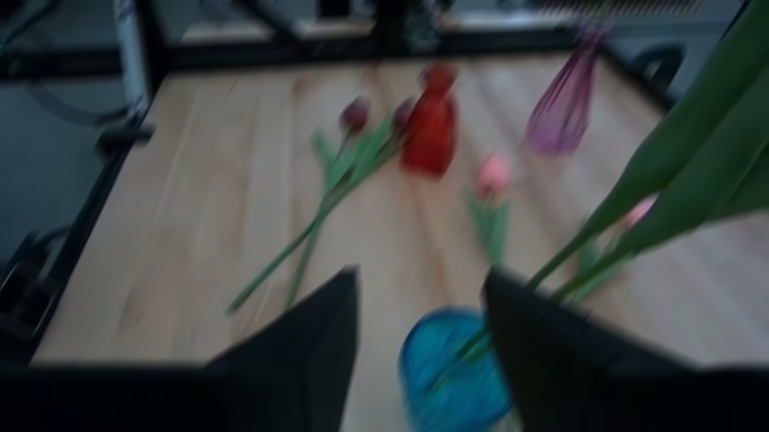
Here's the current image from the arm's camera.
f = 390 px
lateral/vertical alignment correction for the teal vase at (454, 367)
26mm right; 96mm down.

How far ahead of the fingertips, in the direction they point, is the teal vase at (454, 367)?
76mm.

